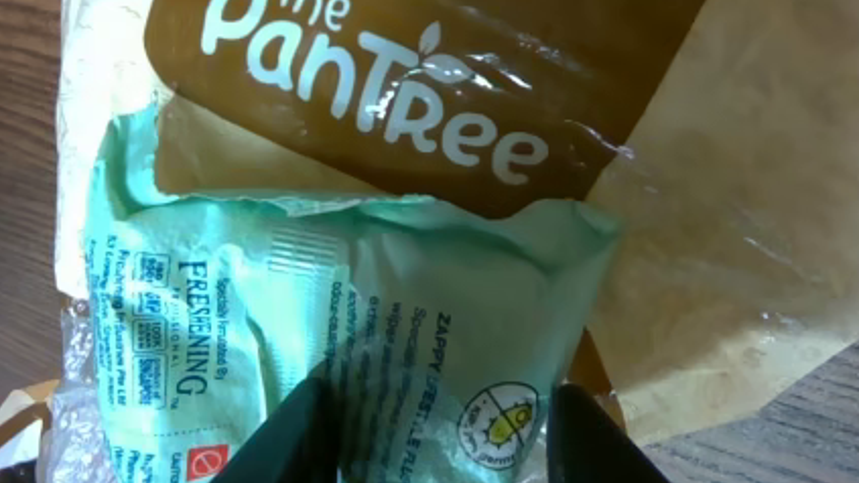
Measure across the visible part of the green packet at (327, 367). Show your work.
Physical size ≈ 6.4 cm
Endpoints: (93, 315), (543, 415)
Apparent size = √((543 - 93)² + (415 - 315)²) = 461 px
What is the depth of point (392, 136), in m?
0.092
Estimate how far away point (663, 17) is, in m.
0.086
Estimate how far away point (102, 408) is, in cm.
9.5
